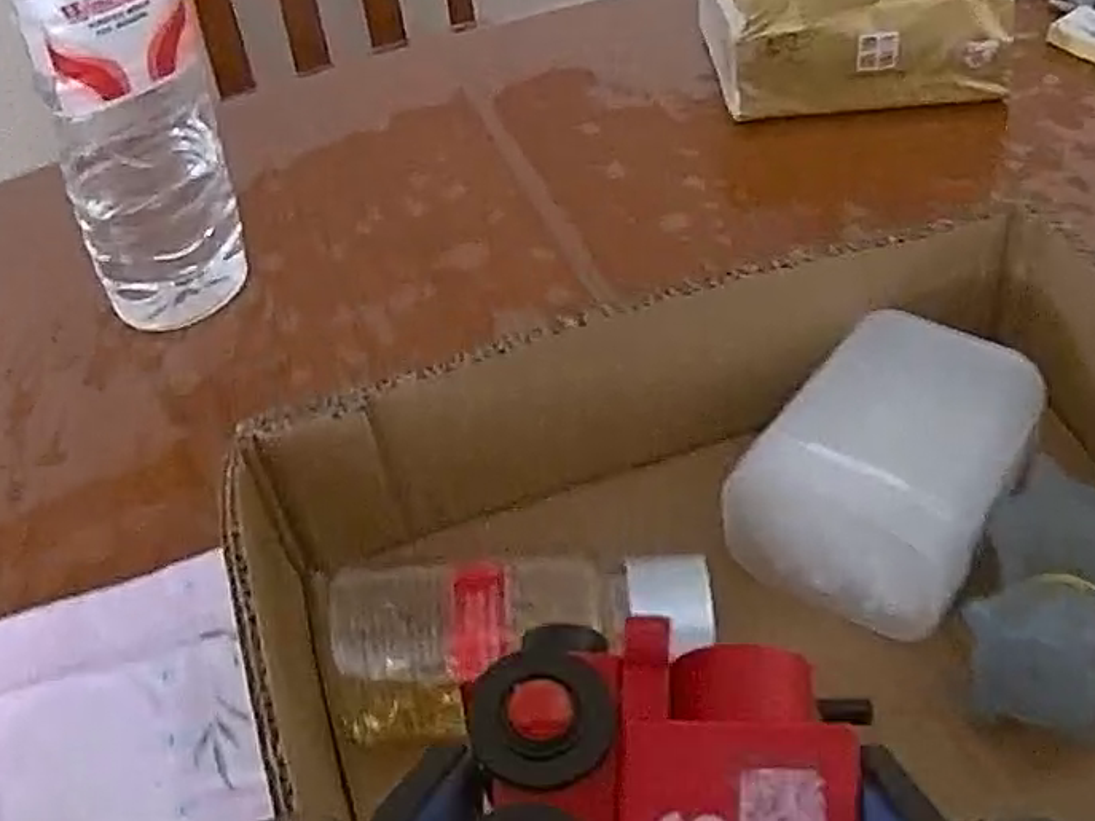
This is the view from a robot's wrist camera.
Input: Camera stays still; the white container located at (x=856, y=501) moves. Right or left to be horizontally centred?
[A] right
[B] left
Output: B
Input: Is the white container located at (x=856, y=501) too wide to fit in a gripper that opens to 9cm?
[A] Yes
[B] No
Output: B
